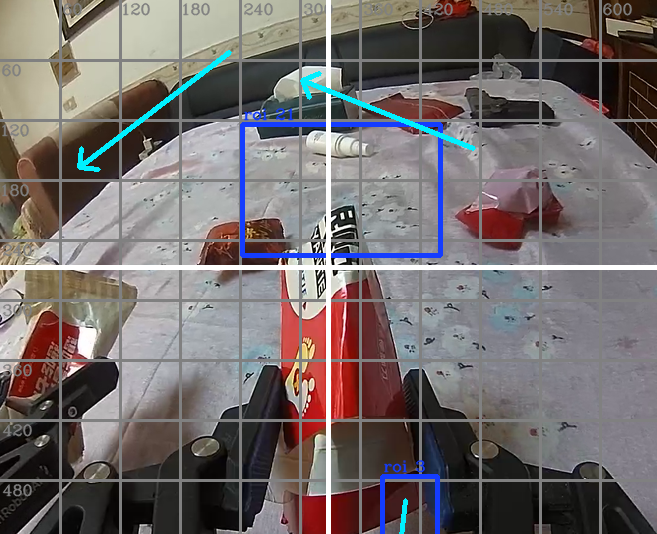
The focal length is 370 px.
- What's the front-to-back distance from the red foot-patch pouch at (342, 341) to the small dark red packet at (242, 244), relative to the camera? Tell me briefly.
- It's 190 mm deeper.
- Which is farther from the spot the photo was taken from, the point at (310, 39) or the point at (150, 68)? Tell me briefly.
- It's the point at (150, 68).
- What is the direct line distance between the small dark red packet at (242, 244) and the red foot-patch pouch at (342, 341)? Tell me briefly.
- 206 mm
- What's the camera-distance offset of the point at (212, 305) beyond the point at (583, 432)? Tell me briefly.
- 141 mm behind.
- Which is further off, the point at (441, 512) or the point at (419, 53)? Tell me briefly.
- Probably the point at (419, 53).
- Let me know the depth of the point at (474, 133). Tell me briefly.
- Estimated at 381 mm.
